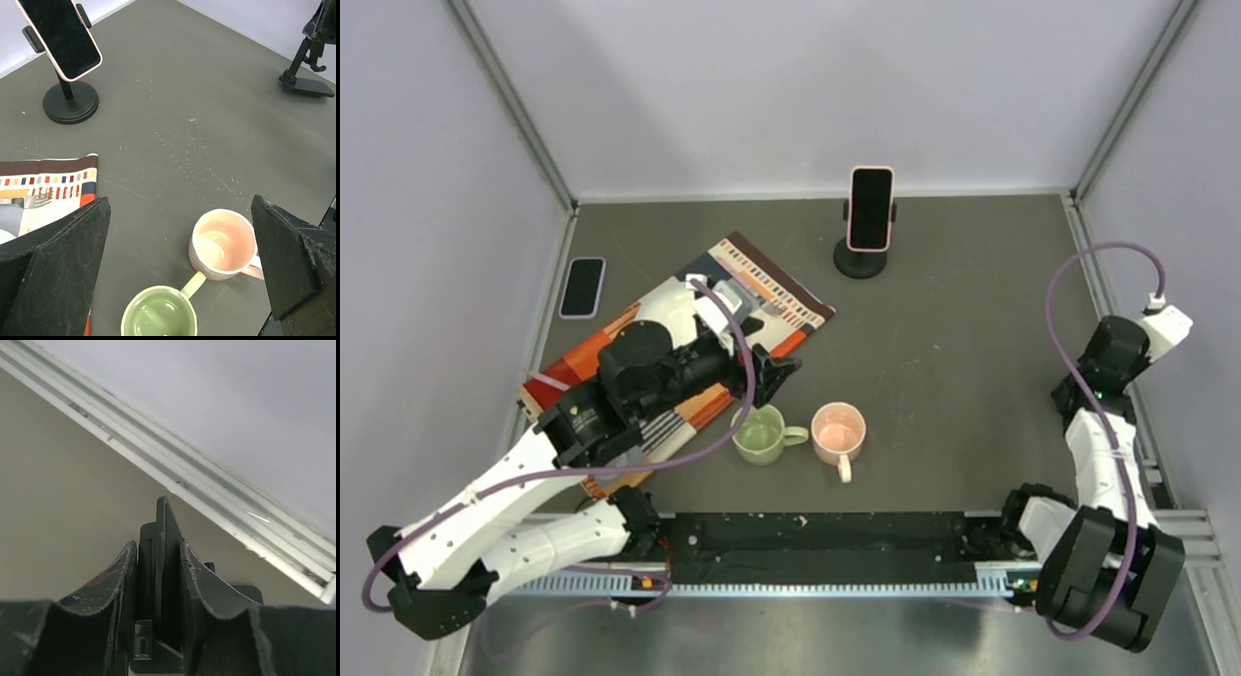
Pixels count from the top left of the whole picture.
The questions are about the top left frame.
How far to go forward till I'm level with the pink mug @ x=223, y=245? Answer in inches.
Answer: 4.3 in
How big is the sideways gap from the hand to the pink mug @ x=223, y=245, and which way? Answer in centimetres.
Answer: right: 7.2 cm
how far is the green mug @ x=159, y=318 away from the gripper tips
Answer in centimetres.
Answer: 30.4 cm
